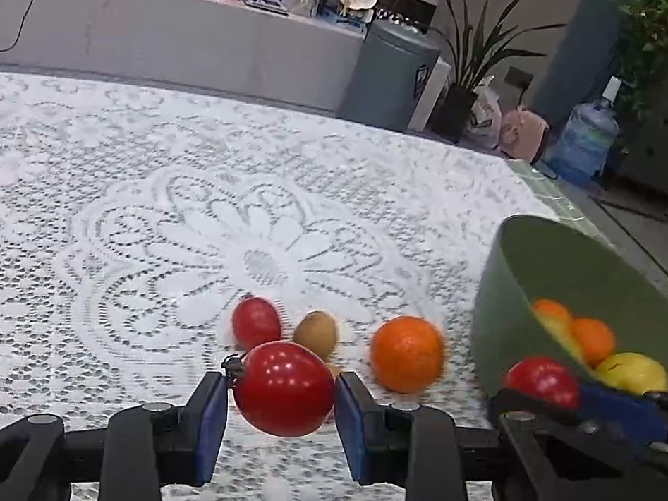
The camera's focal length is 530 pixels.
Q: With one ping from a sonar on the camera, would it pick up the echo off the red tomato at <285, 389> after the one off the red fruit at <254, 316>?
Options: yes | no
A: no
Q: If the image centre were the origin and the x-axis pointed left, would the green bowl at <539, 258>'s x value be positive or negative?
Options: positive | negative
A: negative
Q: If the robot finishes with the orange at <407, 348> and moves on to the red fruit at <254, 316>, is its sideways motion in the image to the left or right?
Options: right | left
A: left
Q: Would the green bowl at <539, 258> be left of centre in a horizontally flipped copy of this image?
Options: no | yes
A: yes
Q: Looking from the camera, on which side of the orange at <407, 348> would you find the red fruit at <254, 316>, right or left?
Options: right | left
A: left
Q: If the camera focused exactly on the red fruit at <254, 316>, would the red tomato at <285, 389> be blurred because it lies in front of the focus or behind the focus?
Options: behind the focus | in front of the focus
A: in front of the focus
